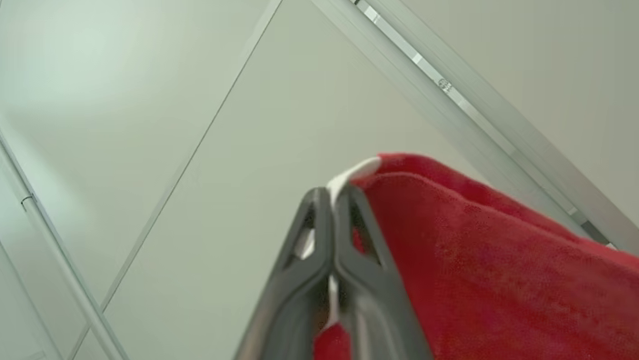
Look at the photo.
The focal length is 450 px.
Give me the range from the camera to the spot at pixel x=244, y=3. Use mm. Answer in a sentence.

From the viewpoint of this photo, the spot at pixel x=244, y=3 is 674mm away.

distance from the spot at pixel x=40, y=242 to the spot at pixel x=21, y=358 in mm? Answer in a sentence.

The vector from the spot at pixel x=40, y=242 to the spot at pixel x=21, y=358 has a length of 256mm.

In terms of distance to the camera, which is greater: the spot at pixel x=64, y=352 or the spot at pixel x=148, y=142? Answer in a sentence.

Of the spot at pixel x=64, y=352 and the spot at pixel x=148, y=142, the more remote from the camera is the spot at pixel x=64, y=352.

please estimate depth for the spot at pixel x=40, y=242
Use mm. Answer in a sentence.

Looking through the camera, the spot at pixel x=40, y=242 is about 1047mm away.

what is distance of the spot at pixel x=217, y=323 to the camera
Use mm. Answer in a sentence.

Along the camera's viewing axis, the spot at pixel x=217, y=323 is 794mm out.

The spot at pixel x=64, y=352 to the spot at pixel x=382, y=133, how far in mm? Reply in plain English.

Straight-line distance, the spot at pixel x=64, y=352 to the spot at pixel x=382, y=133: 938mm.

